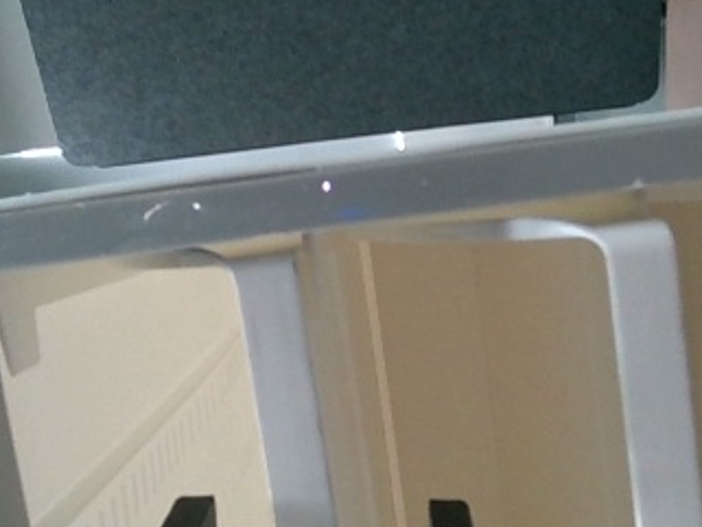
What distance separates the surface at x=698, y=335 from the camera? Approximately 0.177 metres.
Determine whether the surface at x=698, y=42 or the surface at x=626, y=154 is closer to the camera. The surface at x=626, y=154.
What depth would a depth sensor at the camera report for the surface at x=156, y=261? Approximately 0.173 metres.
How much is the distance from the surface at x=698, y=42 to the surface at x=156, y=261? Approximately 0.449 metres.
